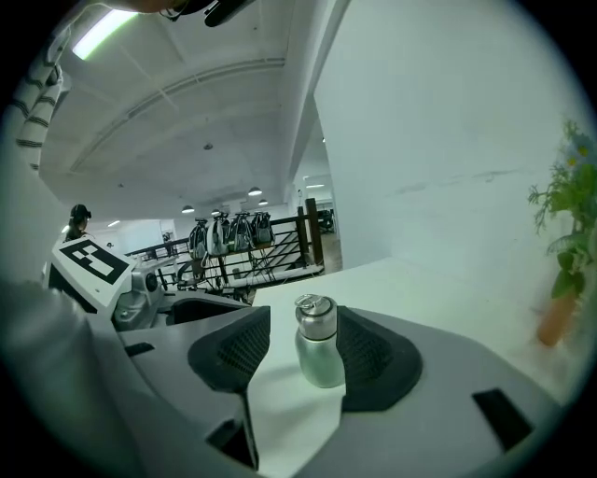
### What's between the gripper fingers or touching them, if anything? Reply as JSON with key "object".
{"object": "small bottle with a metal lid"}

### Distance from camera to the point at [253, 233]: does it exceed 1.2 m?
Yes.

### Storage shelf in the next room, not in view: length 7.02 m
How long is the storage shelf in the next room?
The storage shelf is 7.02 m long.

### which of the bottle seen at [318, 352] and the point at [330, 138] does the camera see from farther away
The point at [330, 138].

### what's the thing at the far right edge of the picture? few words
a potted plant

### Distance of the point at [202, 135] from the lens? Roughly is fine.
Around 2.72 m.

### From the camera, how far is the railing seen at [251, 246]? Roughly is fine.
Around 1.58 m.

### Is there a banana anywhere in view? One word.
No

